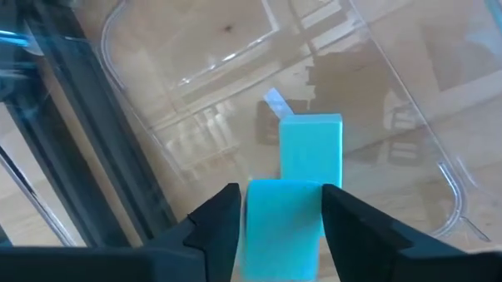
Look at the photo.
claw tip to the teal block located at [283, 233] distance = 1.3 cm
